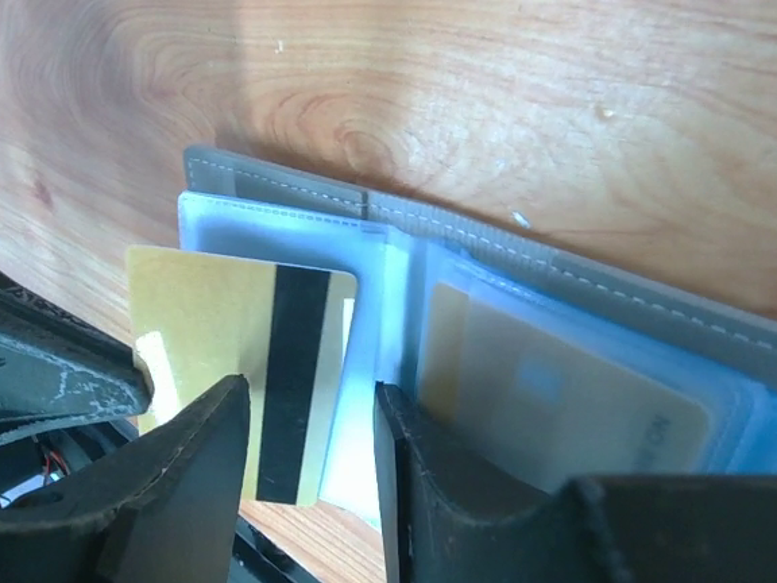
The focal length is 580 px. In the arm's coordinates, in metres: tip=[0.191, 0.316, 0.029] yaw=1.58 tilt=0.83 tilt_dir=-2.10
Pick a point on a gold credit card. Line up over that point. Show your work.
Gold credit card: at (217, 339)
Spot straight below the gripper: (319, 384)
Error right in the picture ≈ -0.018 m
Error up in the picture ≈ 0.014 m
Picture right, in the arm's axes = (cos(yaw), sin(yaw)) = (cos(1.58), sin(1.58)) = (-0.009, 1.000)
Picture up, in the arm's axes = (-sin(yaw), cos(yaw)) = (-1.000, -0.009)
Move = error right × picture right + error up × picture up = -0.018 × (-0.009, 1.000) + 0.014 × (-1.000, -0.009) = (-0.014, -0.018) m
Target = tip + move = (0.191, 0.316) + (-0.014, -0.018) = (0.177, 0.298) m
Length of the move = √((-0.014)² + (-0.018)²) = 0.023 m
Lined up already (within 0.02 m)? 0.023 ≥ 0.02, so no
